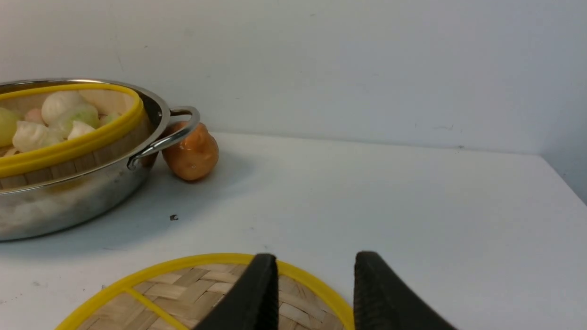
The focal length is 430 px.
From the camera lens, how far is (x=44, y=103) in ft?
1.52

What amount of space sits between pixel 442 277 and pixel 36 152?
1.137ft

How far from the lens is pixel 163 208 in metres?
0.44

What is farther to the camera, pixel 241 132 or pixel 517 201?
pixel 241 132

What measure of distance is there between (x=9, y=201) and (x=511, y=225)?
0.45 meters

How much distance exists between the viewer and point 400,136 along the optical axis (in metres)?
0.58

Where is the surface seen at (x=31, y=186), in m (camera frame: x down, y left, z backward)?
(0.017, 0.201, -0.334)

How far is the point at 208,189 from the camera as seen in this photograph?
1.540 ft

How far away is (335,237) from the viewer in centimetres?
40.1

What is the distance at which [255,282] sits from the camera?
0.315 feet

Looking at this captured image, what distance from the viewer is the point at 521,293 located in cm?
34.4

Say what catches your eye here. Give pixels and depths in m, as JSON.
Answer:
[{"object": "lid", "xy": [205, 287], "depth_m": 0.319}]

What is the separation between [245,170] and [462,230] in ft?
0.81

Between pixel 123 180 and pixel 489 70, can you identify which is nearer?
pixel 123 180

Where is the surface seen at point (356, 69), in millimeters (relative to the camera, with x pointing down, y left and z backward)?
(-120, -79, -535)

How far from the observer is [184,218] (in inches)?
16.57

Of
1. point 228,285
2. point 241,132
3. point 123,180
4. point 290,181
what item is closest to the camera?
point 228,285

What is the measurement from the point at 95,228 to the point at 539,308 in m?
0.39
